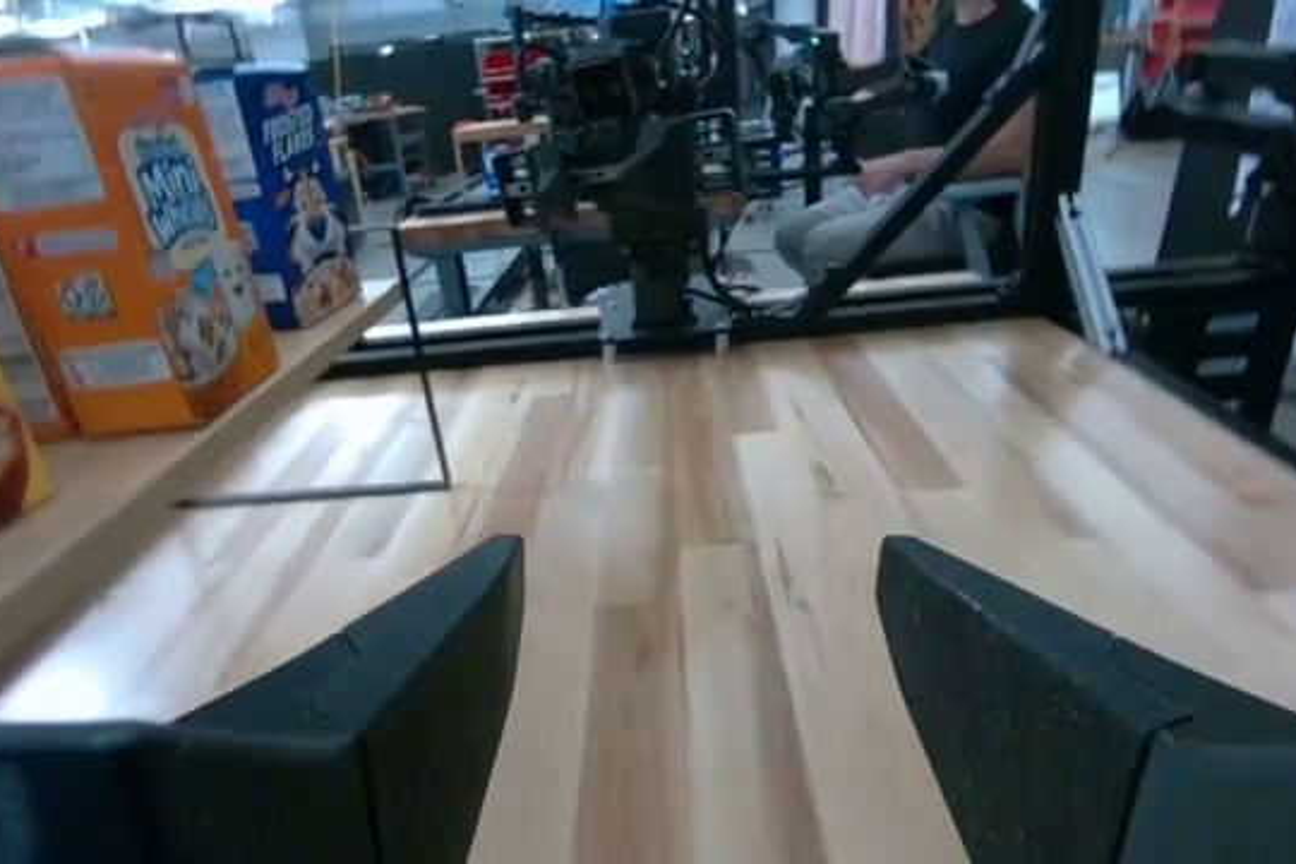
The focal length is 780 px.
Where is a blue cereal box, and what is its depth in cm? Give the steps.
Pixel: (255, 97)
Endpoints: (249, 66), (324, 314)
Span in the image = sqrt((324 - 249)^2 + (314 - 66)^2) = 259 px
Physical span ≈ 11.9 cm
Distance from the camera = focal length * physical span / span in the image = 780 * 11.9 / 259 = 35.8 cm
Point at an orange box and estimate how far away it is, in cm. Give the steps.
Pixel: (85, 133)
Endpoints: (56, 55), (177, 425)
Span in the image = sqrt((177 - 56)^2 + (425 - 55)^2) = 389 px
Physical span ≈ 11.7 cm
Distance from the camera = focal length * physical span / span in the image = 780 * 11.7 / 389 = 23.5 cm
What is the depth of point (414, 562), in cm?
45.8
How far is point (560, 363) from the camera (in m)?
0.755
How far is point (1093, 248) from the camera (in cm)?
67.5
